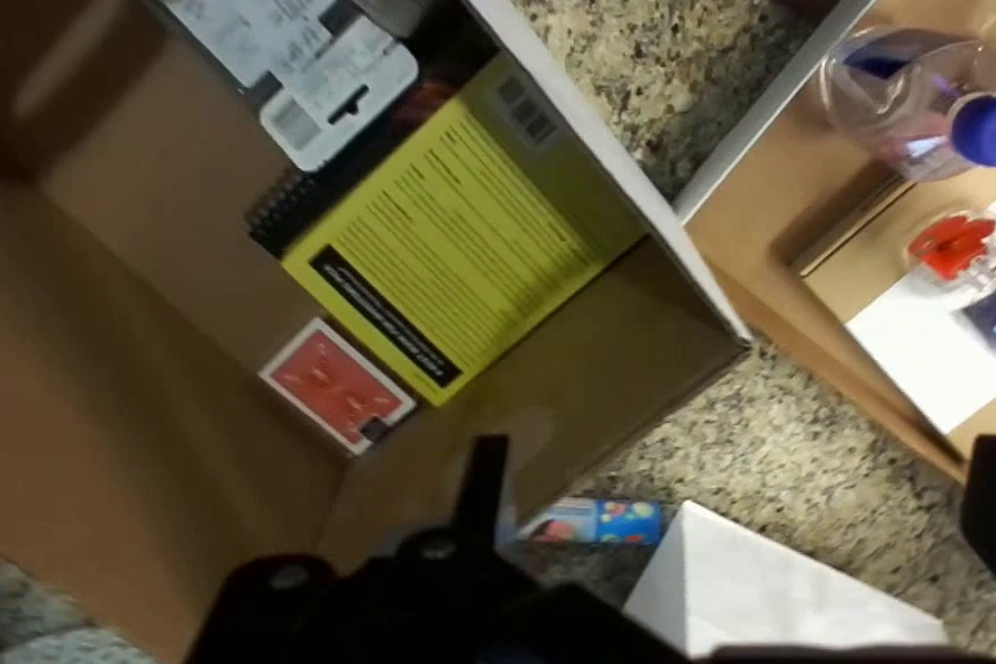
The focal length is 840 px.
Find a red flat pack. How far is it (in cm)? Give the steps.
Location: (337, 383)
Edges: (286, 344), (387, 430)
Span in pixels = √((387 - 286)² + (430 - 344)²) = 133 px
True span ≈ 9.1 cm
Depth = focal length × true span / span in pixels = 840 × 9.1 / 133 = 57.5 cm
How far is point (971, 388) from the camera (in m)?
0.618
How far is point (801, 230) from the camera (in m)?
0.574
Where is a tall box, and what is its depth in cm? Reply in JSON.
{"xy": [81, 410], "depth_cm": 45.3}
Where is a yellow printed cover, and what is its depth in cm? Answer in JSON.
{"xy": [471, 229], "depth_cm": 52.5}
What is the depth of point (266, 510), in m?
0.522
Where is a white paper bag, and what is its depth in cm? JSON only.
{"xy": [790, 586], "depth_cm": 62.3}
